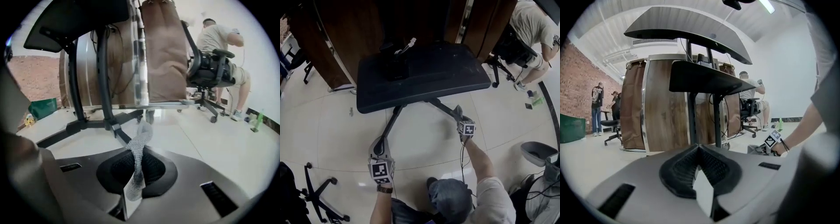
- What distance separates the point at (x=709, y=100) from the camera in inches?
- 24.4 in
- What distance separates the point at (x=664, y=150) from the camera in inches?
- 19.1 in
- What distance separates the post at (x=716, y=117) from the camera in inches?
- 20.0 in
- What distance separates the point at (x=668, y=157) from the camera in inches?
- 2.6 in
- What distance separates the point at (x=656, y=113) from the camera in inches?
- 19.3 in
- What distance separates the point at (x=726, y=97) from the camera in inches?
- 27.6 in
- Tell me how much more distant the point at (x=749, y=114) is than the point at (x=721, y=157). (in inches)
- 38.9 in
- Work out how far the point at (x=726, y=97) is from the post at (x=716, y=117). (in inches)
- 12.6 in
